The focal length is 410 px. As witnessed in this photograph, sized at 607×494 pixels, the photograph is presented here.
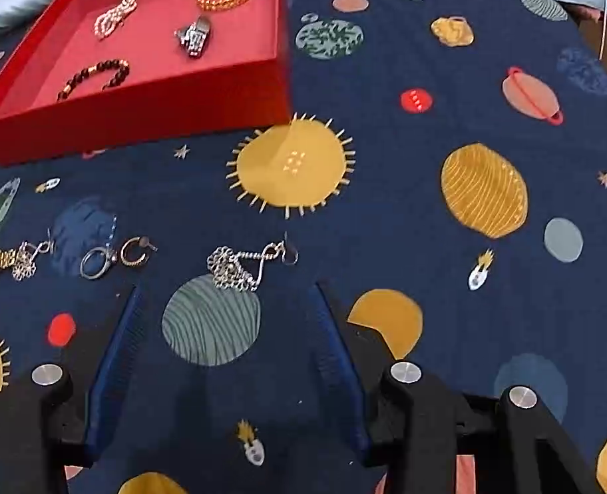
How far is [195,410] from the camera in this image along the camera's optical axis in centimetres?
17.1

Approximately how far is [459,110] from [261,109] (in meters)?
0.12

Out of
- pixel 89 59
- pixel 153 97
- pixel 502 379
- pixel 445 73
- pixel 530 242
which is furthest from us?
pixel 89 59

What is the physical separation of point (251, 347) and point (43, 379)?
121 mm

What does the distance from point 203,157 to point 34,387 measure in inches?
7.54

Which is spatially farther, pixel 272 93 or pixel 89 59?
pixel 89 59

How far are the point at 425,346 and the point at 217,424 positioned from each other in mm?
96

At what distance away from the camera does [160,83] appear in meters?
0.20

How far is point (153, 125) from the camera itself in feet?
0.77

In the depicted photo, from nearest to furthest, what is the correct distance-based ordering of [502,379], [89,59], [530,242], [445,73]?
1. [502,379]
2. [530,242]
3. [445,73]
4. [89,59]

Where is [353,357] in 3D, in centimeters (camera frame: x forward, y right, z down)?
(9.1, 1.2, 2.5)

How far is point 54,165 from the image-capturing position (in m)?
0.26

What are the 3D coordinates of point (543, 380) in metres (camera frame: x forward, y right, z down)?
(0.157, 0.110, 0.062)

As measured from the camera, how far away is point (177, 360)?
0.601 ft

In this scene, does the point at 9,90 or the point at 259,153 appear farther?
the point at 9,90

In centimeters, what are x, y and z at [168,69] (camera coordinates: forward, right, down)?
(28.7, -10.3, -13.7)

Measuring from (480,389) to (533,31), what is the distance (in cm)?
27.1

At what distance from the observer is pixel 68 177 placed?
0.25m

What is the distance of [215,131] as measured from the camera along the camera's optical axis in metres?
0.24

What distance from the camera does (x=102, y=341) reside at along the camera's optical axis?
0.08 metres

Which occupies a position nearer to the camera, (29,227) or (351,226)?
(351,226)

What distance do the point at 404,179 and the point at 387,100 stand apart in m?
0.06

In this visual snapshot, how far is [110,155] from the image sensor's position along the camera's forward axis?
0.25 metres
